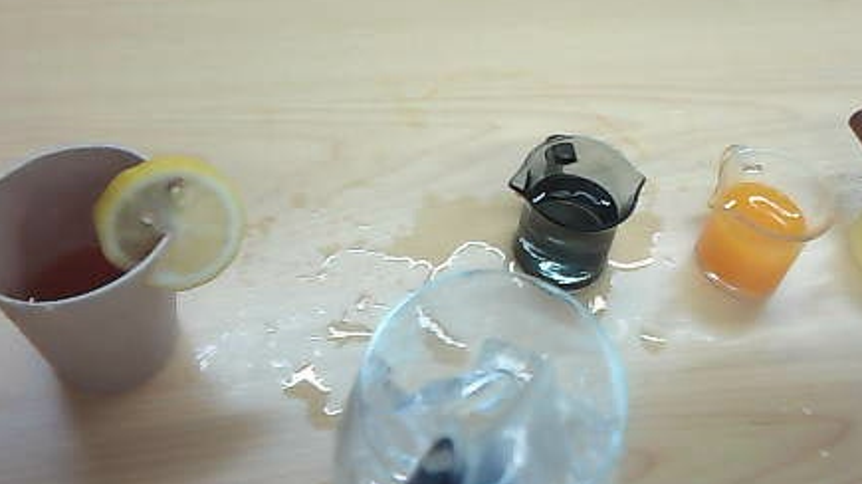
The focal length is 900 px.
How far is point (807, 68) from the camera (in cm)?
61.9
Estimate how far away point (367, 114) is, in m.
0.525
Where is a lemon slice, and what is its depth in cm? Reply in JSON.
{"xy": [173, 197], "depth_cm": 34.5}
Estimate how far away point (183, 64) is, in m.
0.527
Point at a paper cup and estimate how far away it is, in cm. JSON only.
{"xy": [107, 336], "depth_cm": 35.2}
